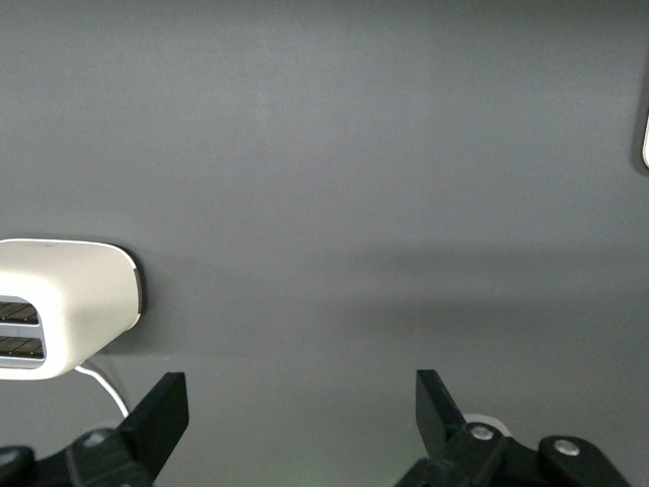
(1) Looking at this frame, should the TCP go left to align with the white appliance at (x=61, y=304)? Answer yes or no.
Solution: Yes
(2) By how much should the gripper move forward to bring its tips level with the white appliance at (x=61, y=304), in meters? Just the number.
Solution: 0.26
